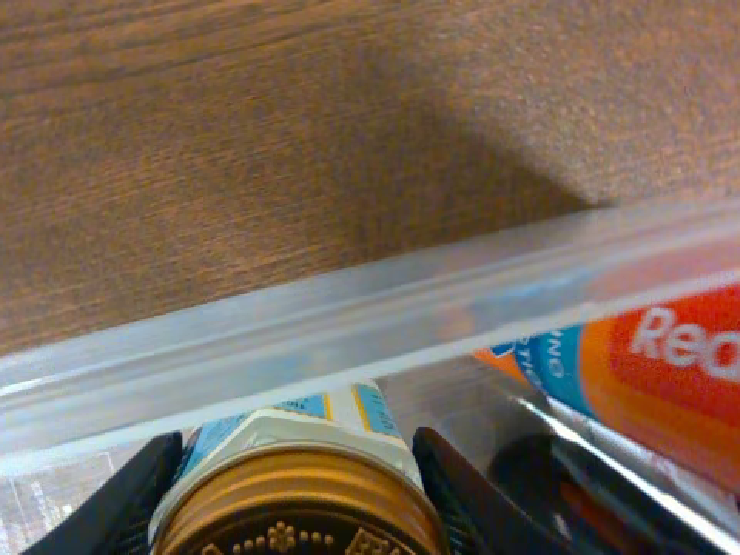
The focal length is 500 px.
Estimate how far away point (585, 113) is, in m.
0.143
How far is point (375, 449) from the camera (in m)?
0.078
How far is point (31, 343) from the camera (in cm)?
14.3
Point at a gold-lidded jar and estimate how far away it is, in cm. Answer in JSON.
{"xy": [296, 498], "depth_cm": 6.4}
